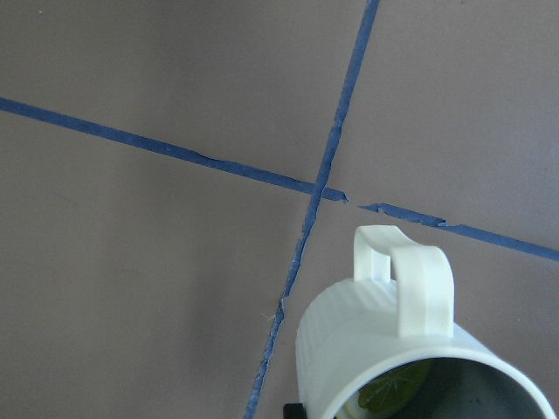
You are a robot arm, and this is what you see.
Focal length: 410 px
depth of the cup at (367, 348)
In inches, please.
Close to 5.4 in.

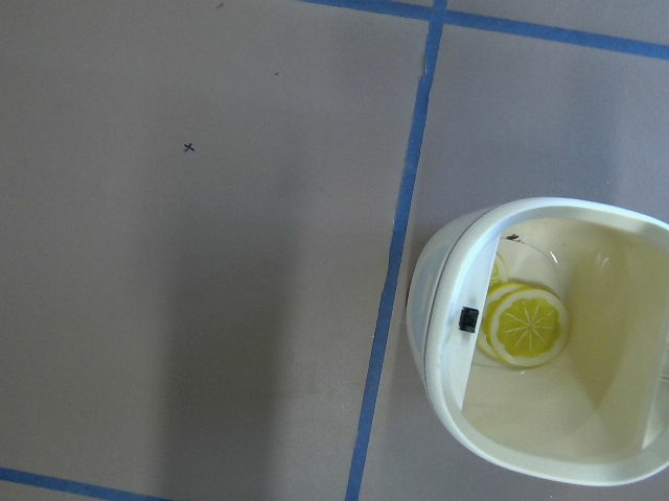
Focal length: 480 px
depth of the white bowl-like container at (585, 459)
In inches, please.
Close to 9.7 in.

